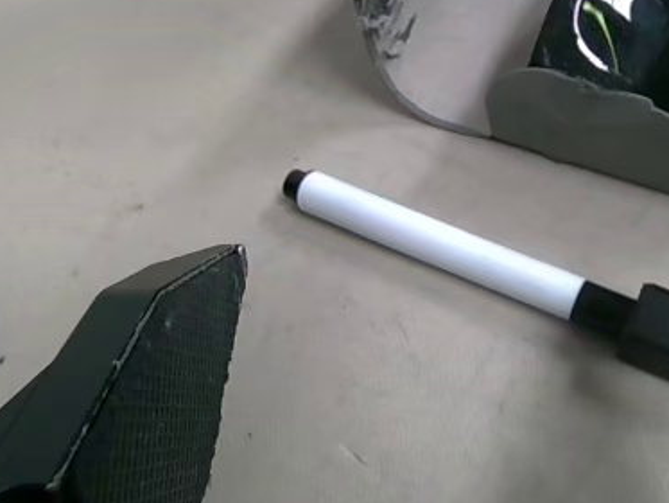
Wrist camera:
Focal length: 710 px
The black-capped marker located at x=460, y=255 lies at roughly 14.7 cm from the camera.
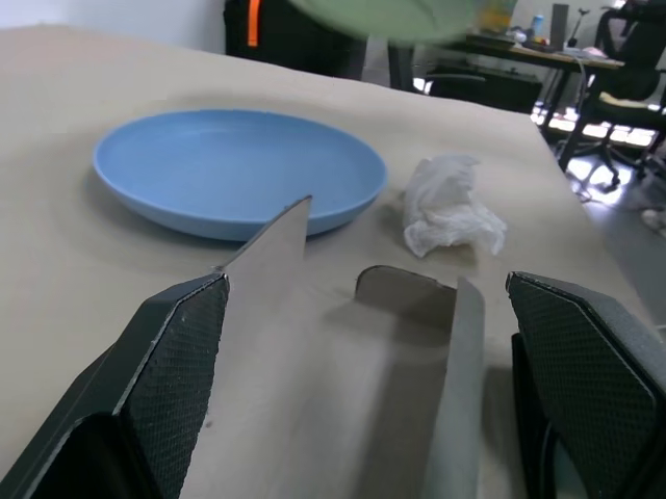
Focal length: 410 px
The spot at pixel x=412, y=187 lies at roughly 26.4 cm from the camera.
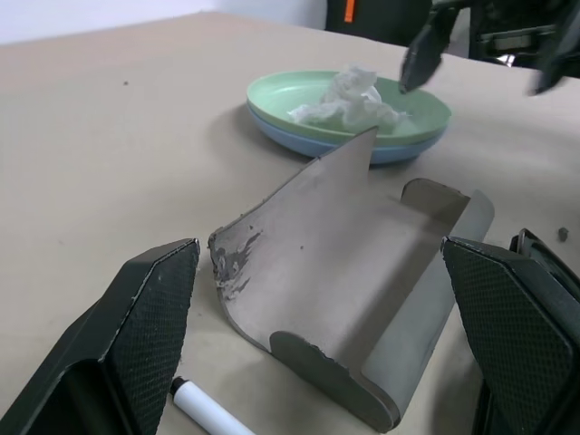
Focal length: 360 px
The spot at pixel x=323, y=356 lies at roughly 13.0 cm from the camera.
